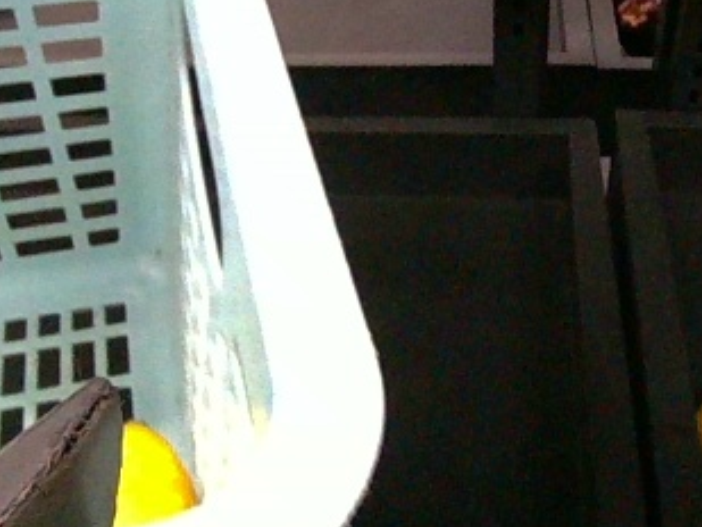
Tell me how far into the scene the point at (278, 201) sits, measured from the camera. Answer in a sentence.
The point at (278, 201) lies at roughly 0.182m from the camera.
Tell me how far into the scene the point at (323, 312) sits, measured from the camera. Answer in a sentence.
The point at (323, 312) lies at roughly 0.163m from the camera.
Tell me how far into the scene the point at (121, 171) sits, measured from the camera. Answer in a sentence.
The point at (121, 171) lies at roughly 0.378m from the camera.
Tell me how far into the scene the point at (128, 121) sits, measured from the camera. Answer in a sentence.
The point at (128, 121) lies at roughly 0.363m from the camera.
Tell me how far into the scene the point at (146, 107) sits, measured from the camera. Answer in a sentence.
The point at (146, 107) lies at roughly 0.357m from the camera.
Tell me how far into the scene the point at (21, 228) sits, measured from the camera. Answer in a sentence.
The point at (21, 228) lies at roughly 0.392m from the camera.
